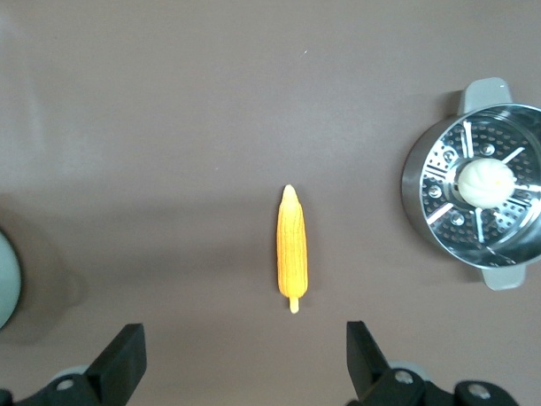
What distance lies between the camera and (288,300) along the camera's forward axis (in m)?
0.60

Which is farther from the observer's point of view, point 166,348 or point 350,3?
point 166,348

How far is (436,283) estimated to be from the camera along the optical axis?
58.6cm

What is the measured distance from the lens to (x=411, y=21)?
530 millimetres

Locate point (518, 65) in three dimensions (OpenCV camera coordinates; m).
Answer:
(0.389, -0.216, 0.533)

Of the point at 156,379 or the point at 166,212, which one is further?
the point at 156,379

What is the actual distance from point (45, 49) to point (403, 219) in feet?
2.14

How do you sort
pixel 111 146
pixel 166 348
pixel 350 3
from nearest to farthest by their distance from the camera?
pixel 350 3 < pixel 111 146 < pixel 166 348

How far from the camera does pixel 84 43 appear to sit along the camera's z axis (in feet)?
1.81

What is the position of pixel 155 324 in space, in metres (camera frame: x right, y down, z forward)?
(-0.207, 0.217, 0.613)

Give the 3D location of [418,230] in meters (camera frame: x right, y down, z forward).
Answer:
(0.242, 0.046, 0.559)

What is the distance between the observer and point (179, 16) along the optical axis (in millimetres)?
541

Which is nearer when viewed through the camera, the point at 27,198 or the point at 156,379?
the point at 27,198

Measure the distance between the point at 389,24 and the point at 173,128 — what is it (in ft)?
1.25

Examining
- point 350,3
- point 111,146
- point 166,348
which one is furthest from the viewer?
point 166,348

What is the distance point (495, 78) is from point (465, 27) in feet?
0.34

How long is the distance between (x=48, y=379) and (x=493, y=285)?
2.614 ft

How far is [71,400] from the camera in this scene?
3.77 inches

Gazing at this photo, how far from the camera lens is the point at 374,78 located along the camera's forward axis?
1.782 feet

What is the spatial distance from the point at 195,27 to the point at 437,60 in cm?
38.8

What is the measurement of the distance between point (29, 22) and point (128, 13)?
164 millimetres

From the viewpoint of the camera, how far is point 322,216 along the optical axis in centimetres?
57.7

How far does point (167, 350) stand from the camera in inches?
24.38
